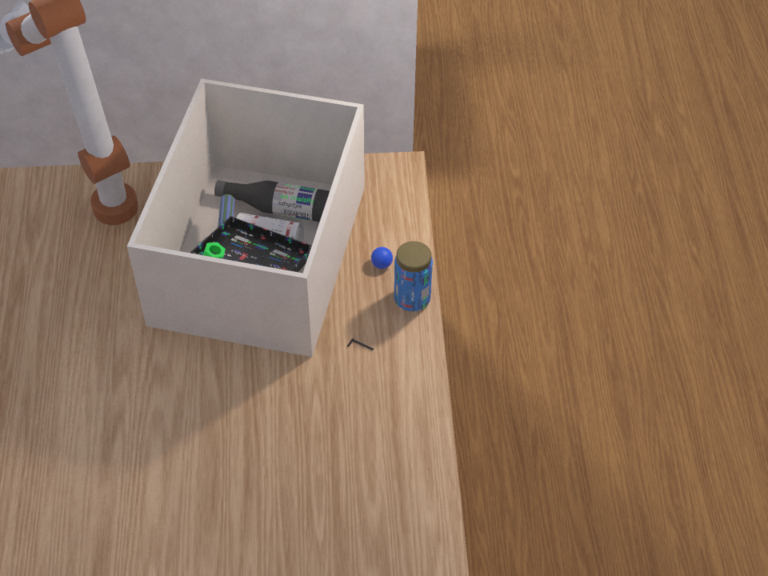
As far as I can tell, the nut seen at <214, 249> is 2.19 metres from the camera.
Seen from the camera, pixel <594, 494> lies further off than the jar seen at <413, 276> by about 0.86 metres.
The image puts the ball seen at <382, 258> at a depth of 2.32 metres.
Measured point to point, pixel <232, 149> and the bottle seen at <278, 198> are 0.15 metres apart.
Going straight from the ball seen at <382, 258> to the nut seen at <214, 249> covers 0.31 metres.
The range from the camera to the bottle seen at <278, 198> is 2.37 metres.
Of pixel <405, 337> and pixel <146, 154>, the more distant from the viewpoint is pixel <146, 154>.
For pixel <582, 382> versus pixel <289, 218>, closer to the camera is pixel <289, 218>.
